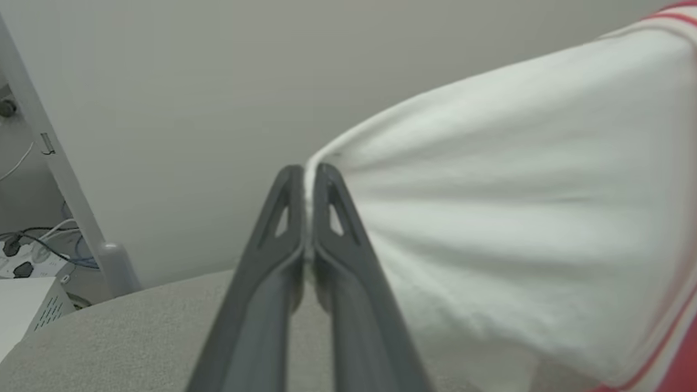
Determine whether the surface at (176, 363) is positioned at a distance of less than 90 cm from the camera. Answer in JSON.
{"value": true}
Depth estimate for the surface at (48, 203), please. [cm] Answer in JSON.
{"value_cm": 116.9}
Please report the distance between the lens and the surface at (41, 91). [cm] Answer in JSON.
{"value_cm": 50.4}
